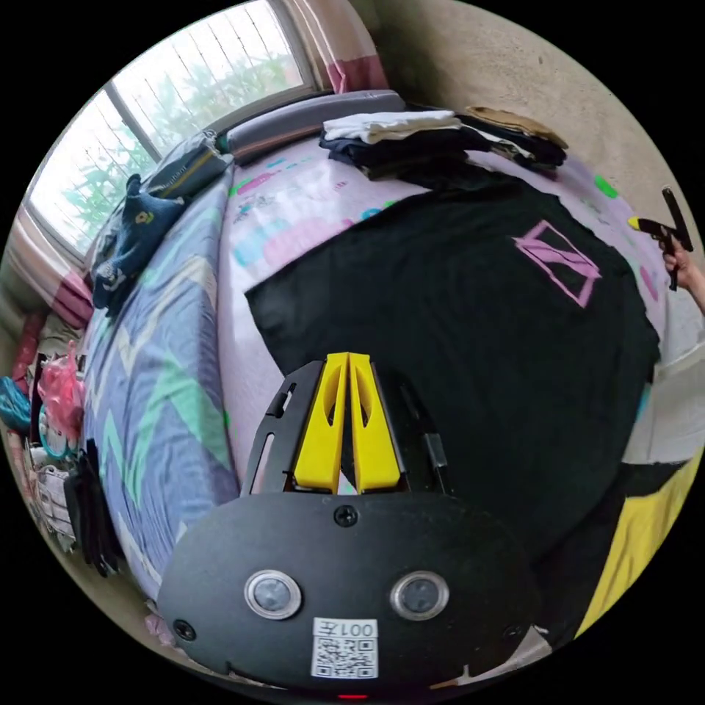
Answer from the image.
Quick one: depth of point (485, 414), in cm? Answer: 21.0 centimeters.
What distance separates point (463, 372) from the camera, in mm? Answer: 229 millimeters.
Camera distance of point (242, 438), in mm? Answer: 260 millimeters.
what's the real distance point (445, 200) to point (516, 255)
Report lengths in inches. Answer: 7.6 inches.
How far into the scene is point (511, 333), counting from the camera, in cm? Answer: 23.0 centimeters.
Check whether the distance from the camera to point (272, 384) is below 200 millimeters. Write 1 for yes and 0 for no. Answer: 0
